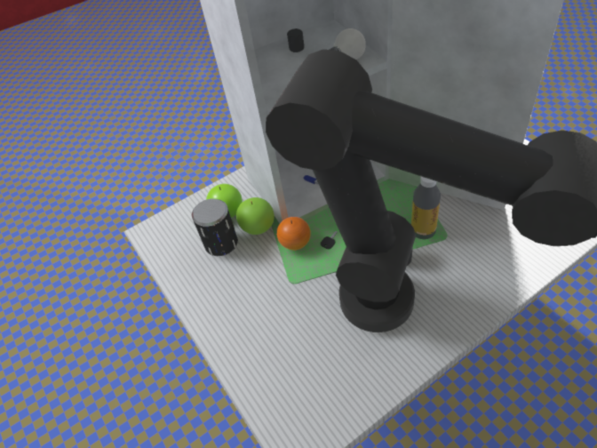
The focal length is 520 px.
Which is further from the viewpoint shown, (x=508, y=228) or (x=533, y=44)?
(x=508, y=228)

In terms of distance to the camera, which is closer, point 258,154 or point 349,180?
point 349,180

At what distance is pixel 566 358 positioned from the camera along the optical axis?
1654 mm

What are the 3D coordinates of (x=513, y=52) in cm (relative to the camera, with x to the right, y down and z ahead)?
(35.3, -28.2, 84.2)

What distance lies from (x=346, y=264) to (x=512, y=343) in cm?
112.8

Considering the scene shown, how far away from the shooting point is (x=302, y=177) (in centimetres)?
122.0

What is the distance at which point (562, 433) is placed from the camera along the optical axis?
1.512 metres

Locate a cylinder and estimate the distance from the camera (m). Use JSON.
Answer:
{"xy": [295, 40], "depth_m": 0.996}

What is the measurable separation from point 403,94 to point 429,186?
0.189 meters

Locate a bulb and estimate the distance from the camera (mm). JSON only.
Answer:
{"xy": [350, 43], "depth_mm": 933}

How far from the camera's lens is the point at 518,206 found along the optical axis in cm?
67.8

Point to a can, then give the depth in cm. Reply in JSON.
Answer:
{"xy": [215, 227], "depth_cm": 104.4}

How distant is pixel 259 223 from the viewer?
3.585 ft

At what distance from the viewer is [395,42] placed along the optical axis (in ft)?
3.060

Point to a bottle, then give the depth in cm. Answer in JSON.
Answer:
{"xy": [425, 209], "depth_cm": 100.9}

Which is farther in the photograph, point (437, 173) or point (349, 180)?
point (349, 180)

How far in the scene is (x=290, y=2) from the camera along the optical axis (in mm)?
1010

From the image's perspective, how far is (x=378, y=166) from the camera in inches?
47.48

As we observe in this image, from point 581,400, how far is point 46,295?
76.43 inches

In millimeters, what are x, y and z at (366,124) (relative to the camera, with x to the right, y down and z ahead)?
(86, -127, 654)

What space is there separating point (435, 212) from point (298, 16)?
0.478 meters
